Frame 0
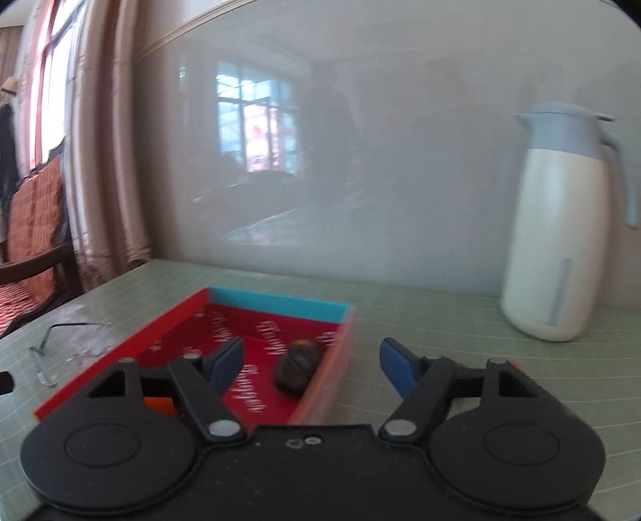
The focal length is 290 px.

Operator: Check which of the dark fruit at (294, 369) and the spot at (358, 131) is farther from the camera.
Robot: The spot at (358, 131)
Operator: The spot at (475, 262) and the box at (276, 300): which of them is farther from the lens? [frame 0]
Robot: The spot at (475, 262)
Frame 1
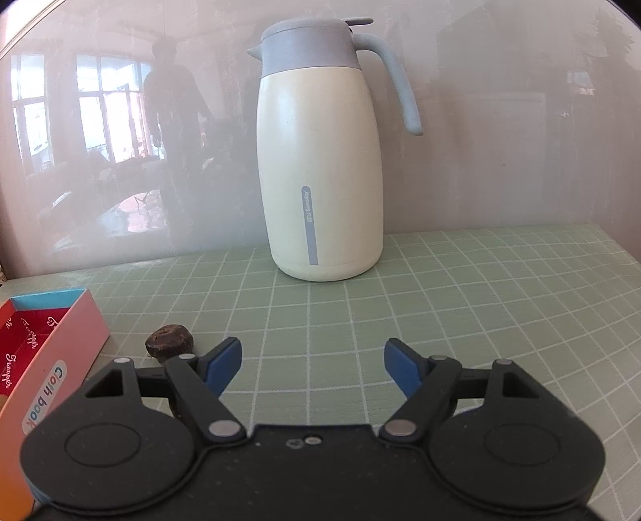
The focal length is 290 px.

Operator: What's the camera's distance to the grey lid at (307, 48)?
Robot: 20.5 cm
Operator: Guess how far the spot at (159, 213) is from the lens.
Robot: 40.6 cm
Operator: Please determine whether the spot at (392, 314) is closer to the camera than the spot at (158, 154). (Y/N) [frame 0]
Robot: Y
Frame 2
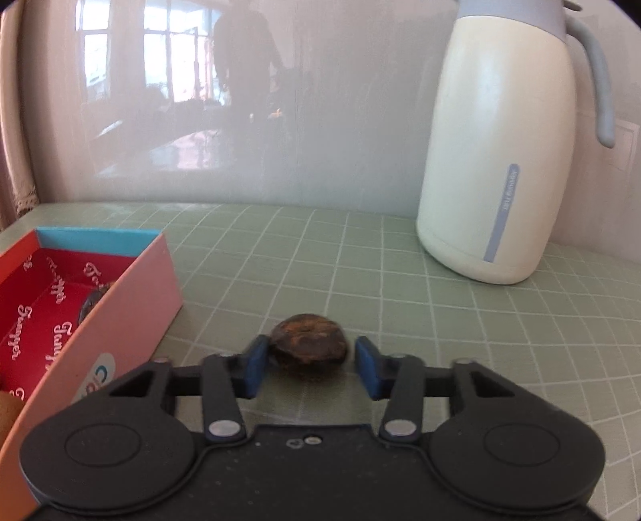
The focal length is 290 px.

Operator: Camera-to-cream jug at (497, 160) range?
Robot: 16.4 cm
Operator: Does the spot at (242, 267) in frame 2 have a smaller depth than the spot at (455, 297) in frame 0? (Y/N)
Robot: Y
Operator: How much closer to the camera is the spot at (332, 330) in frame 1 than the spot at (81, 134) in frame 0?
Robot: 22.2 cm
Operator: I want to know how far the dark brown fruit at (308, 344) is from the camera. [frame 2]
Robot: 12.6 cm
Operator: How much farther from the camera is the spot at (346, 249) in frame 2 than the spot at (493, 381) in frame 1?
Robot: 18.3 cm
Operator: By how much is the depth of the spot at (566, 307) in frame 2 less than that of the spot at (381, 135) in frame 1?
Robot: 16.2 cm
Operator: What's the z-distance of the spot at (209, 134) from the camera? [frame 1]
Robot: 35.2 cm
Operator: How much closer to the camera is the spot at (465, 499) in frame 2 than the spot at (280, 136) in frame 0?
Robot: 42.1 cm
